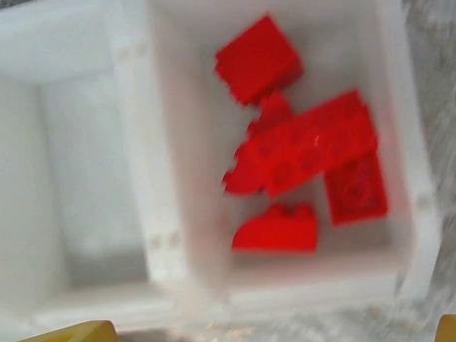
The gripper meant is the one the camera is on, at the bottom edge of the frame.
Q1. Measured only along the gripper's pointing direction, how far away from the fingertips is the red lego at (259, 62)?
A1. 0.151 metres more.

